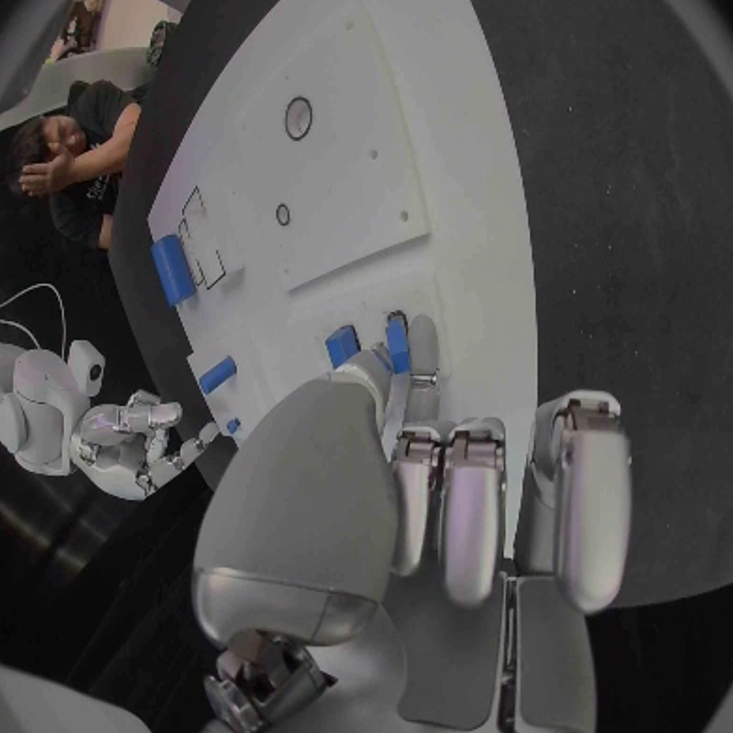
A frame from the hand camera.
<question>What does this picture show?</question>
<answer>A robot hand reaches over a white board holding several blue pieces on a dark table, with a second robot hand and a person in a dark shirt to the left.</answer>
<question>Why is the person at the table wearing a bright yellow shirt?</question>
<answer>The person's shirt is dark, not bright yellow.</answer>
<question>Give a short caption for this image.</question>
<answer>A robotic hand handles blue pieces on a white board while a person sits nearby.</answer>
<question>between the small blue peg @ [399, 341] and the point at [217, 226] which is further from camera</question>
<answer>the point at [217, 226]</answer>
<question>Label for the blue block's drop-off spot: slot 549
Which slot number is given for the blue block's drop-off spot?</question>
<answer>The blue block's drop-off spot is slot 549.</answer>
